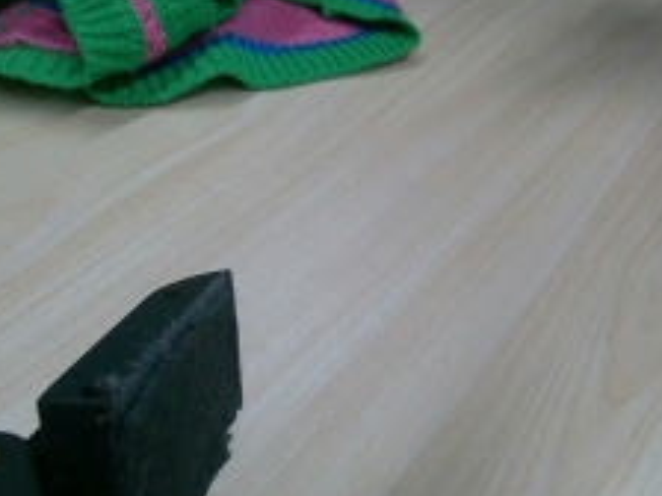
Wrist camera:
In this image, the depth of the spot at pixel (394, 293) is roughly 197mm.
Between the spot at pixel (294, 423) and the spot at pixel (297, 149), the one that lies farther from the camera is the spot at pixel (297, 149).
The depth at the spot at pixel (320, 470) is 157mm.
The depth of the spot at pixel (353, 420) is 167mm.
The spot at pixel (554, 293) appears at a camera distance of 206mm.
